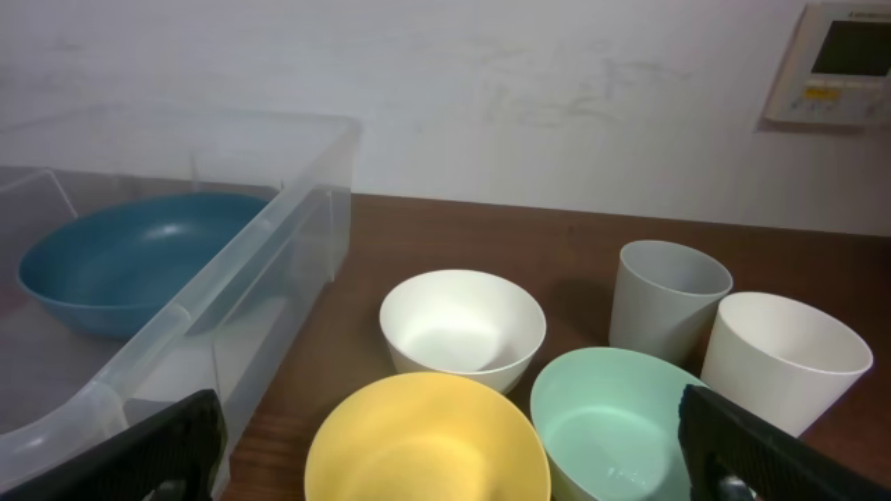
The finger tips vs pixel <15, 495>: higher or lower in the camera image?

higher

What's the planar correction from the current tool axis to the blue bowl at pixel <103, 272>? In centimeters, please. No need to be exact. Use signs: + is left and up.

30, -11

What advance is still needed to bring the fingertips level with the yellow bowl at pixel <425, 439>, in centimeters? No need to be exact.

13

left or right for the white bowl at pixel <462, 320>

right

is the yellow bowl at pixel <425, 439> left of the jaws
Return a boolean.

true

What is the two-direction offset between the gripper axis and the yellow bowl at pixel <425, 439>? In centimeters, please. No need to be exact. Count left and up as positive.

1, -15

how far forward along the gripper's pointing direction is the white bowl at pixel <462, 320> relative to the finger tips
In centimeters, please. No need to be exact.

25

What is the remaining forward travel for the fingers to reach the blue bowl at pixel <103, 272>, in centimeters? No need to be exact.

28

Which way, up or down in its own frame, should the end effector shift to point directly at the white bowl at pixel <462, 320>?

down

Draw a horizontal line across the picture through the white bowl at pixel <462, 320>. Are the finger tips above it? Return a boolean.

false

